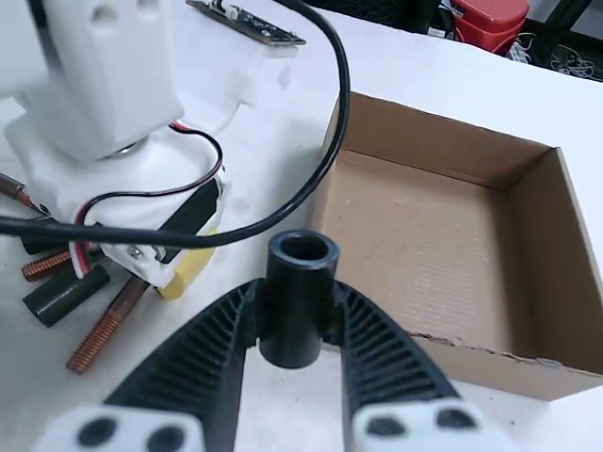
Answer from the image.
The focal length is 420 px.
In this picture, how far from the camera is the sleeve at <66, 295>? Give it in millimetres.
191mm
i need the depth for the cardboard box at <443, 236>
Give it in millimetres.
272mm
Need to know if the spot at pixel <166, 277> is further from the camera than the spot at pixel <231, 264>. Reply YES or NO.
NO
